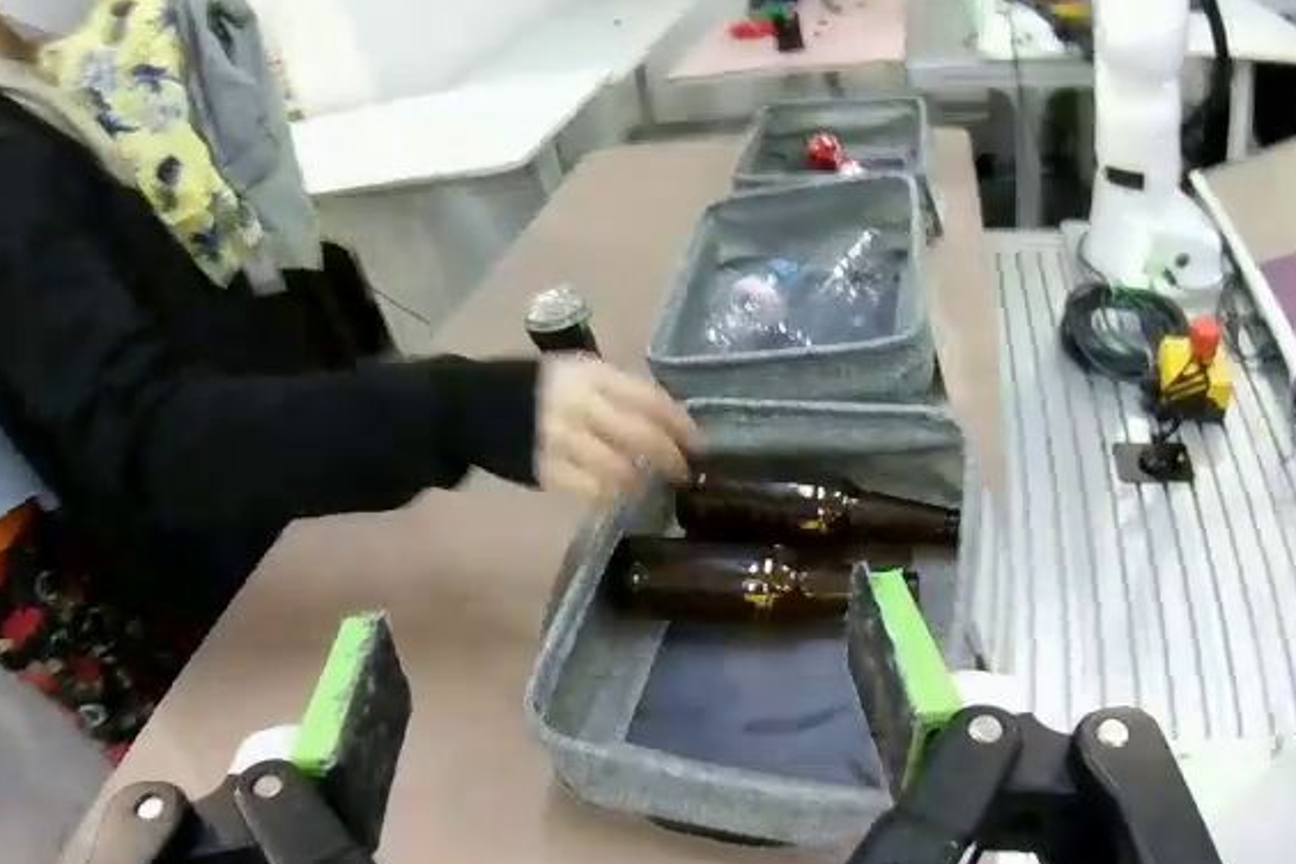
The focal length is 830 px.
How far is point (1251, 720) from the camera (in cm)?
45.0
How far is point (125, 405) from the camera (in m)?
0.51
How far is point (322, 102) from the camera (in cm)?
212.7
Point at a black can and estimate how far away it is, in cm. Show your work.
Pixel: (559, 318)
Edge pixels: (525, 320), (589, 320)
Span in pixels = 589 - 525 = 64 px
Real span ~ 5.1 cm
Distance from the camera = focal length * real span / span in pixels = 830 * 5.1 / 64 = 66.1 cm
